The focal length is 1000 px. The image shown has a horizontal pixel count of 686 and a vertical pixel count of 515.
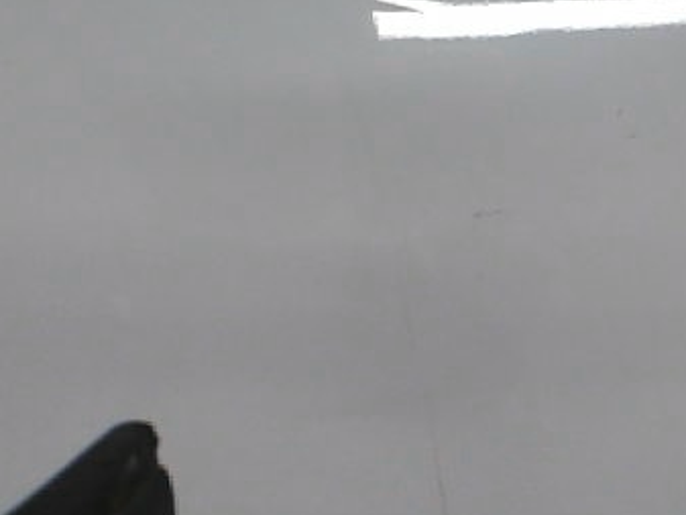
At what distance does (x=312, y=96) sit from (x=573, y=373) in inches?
4.94

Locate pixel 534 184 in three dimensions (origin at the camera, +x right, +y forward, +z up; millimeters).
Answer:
(62, 321, 24)

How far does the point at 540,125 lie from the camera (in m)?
0.317

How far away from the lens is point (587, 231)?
1.055ft

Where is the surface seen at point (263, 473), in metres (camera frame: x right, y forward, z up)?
(-0.027, 0.351, -0.074)

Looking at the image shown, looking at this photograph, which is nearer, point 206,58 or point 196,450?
point 206,58

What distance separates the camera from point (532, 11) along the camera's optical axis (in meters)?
0.311

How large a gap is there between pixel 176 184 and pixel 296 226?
0.042 metres

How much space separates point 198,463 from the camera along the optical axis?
0.353 meters

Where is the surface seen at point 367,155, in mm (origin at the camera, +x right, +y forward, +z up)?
(8, 325, 33)

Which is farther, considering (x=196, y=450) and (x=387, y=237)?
(x=196, y=450)

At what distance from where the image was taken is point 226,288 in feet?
1.112

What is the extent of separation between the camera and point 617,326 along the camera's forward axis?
1.071 feet

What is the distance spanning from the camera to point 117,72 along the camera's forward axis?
0.330 m

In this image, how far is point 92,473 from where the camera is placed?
0.332ft

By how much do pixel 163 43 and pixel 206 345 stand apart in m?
0.100

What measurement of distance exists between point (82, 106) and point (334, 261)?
0.096 meters

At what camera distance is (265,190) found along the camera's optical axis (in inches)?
13.03

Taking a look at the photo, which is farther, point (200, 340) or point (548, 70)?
point (200, 340)

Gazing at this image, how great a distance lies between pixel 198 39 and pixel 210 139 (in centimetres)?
3.2

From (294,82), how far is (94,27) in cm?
6.6
